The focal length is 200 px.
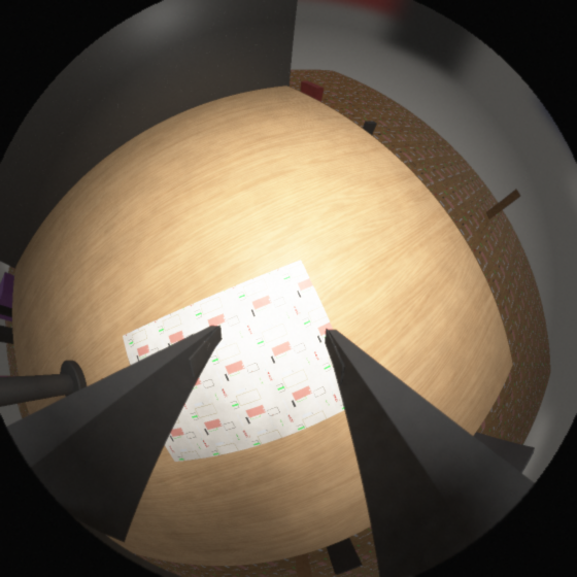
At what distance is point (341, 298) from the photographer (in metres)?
0.255

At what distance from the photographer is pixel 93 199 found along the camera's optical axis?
28.0cm

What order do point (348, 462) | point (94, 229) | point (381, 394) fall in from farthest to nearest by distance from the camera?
point (94, 229), point (348, 462), point (381, 394)

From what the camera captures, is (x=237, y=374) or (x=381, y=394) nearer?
(x=381, y=394)

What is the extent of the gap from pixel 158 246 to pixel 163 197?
108 millimetres

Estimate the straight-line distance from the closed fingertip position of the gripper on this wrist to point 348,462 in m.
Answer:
0.254

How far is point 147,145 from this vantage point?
1.080 ft

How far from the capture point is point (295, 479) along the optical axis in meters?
0.183

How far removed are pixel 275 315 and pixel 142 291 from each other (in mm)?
206

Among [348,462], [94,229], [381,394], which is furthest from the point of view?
[94,229]

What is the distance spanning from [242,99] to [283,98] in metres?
0.131

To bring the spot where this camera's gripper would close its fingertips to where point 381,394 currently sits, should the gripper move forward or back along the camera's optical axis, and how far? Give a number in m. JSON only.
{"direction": "back", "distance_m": 0.074}

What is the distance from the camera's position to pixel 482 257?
4.370ft

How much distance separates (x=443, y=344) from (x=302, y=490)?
0.323 m

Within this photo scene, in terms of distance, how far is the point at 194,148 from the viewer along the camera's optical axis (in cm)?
32.0

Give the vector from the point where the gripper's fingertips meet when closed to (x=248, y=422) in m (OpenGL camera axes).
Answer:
(-0.041, -0.143, -0.086)

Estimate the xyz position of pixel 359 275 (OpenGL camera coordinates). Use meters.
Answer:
(0.100, 0.018, -0.265)

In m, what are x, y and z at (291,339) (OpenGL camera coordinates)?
(0.003, -0.063, -0.237)

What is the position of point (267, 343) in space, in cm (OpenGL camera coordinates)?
(-2.6, -6.8, -23.4)

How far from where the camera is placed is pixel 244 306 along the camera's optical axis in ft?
0.799

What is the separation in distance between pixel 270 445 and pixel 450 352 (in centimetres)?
32.2

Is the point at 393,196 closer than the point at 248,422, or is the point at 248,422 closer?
the point at 248,422

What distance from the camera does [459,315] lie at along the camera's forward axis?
261mm

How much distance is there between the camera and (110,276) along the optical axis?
239mm

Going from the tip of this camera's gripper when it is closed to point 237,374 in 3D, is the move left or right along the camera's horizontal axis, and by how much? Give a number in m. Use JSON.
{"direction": "left", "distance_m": 0.053}

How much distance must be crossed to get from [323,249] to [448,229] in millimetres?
309
